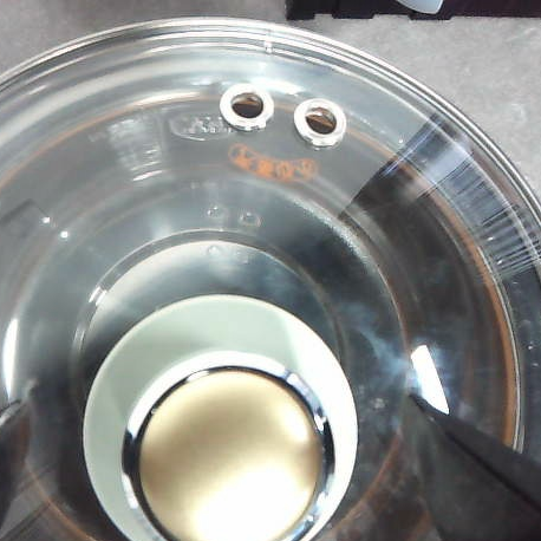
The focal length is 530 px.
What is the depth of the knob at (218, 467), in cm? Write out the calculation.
Actual size ≈ 3.9 cm
Edge pixels: (144, 500), (315, 425)
Size in the image = √((315 − 144)² + (500 − 425)²) = 187 px
Depth = focal length × actual size ÷ size in the image = 530 × 3.9 ÷ 187 = 11.1 cm
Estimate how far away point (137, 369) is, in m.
0.129
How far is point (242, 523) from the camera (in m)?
0.111
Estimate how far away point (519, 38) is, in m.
0.325
